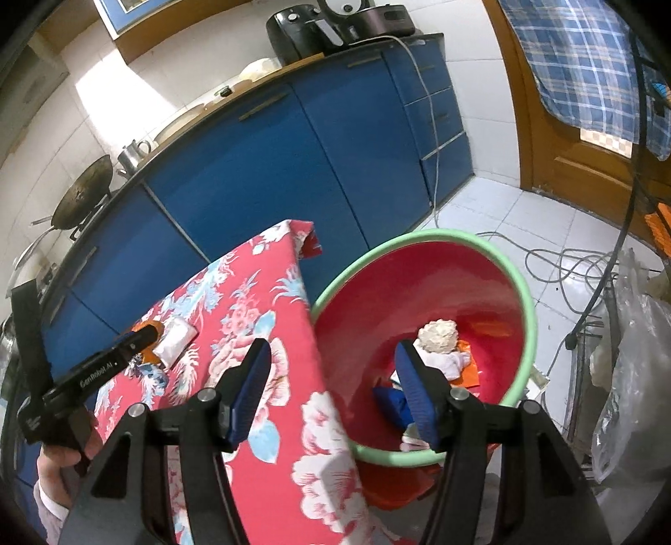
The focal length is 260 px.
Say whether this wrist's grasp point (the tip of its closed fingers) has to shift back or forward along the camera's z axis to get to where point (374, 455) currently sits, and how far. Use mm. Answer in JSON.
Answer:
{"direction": "forward", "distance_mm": 34}

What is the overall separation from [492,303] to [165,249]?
2.365 feet

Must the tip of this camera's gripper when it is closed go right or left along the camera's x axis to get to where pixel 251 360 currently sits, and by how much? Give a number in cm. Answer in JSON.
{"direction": "left", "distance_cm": 3.4}

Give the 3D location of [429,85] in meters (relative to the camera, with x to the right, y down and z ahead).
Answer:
(0.388, -0.784, 0.782)

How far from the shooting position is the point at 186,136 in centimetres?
48.3

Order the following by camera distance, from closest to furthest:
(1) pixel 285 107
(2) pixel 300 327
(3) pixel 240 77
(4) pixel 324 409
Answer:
(4) pixel 324 409, (2) pixel 300 327, (1) pixel 285 107, (3) pixel 240 77

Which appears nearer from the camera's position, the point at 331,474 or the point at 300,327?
the point at 331,474

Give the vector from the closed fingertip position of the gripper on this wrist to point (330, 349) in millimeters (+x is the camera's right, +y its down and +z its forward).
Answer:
(-6, 57, 200)

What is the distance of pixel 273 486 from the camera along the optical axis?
0.146m

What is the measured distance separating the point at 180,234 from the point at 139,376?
0.399 metres

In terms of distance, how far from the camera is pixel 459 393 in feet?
0.240

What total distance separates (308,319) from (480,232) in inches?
37.29

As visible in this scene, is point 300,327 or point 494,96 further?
point 494,96

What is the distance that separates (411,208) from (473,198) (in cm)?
36.2

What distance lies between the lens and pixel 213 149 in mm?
541

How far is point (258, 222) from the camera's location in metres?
0.701

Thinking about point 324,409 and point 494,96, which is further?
point 494,96

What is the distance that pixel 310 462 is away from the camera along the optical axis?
152mm

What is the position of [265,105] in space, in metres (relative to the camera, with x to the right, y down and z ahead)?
(-0.180, -0.453, 0.547)

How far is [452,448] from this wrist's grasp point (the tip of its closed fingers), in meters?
0.083

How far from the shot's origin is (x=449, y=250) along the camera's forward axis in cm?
27.0

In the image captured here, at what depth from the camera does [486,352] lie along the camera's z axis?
35.8 centimetres

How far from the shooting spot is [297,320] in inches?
9.96

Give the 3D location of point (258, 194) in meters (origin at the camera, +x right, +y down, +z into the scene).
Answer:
(-0.210, -0.231, 0.663)

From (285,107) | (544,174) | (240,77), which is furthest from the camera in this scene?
(544,174)

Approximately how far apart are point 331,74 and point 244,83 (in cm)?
27.5

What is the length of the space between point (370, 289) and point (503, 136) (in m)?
1.107
